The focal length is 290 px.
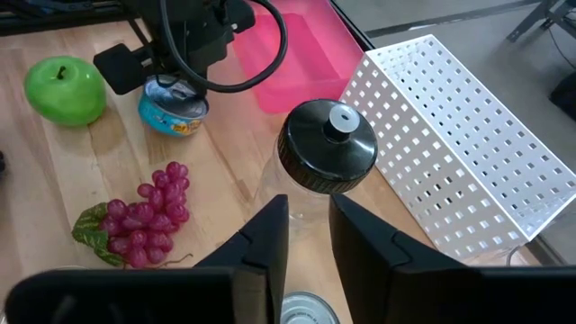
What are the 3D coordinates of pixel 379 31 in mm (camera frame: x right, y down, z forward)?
(690, -949, 2169)

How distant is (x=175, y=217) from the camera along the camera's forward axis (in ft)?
1.001

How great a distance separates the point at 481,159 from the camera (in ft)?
1.450

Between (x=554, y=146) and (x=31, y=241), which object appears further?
(x=554, y=146)

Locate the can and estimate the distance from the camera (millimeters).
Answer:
(173, 107), 349 millimeters

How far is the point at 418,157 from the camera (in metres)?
0.371

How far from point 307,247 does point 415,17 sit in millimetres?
2600

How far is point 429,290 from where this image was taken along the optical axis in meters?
0.047

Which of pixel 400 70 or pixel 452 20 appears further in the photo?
pixel 452 20

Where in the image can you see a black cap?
(326, 148)

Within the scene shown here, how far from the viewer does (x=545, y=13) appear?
239.0 centimetres

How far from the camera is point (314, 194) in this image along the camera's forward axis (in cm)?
20.0

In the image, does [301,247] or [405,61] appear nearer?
[301,247]

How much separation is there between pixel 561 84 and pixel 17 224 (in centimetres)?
308.7

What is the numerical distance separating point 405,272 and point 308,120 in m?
0.146

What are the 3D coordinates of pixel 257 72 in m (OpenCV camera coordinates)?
(-0.047, -0.143, 0.480)

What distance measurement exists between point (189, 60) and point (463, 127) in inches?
15.89

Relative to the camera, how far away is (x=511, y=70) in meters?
2.306

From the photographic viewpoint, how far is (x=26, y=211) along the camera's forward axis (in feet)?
1.035
